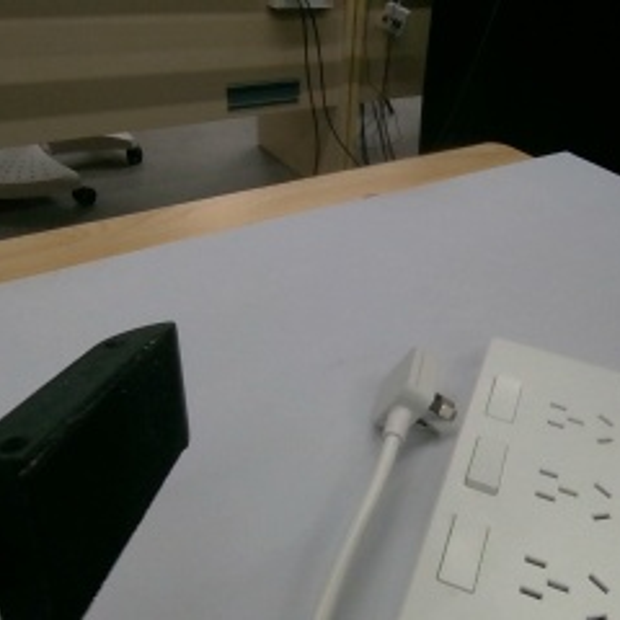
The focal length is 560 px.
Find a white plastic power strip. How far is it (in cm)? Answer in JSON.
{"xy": [536, 551], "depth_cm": 21.3}
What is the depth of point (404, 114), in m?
2.020
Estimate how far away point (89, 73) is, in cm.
124.2
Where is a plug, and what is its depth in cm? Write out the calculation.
Location: (412, 406)
Edge pixels: (372, 415), (436, 386)
Size in pixels = sqrt((436 - 372)**2 + (415 - 386)**2) = 70 px
Physical size ~ 3.6 cm
Distance from the camera = focal length * physical size / size in pixels = 560 * 3.6 / 70 = 28.8 cm
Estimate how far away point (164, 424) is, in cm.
8.9
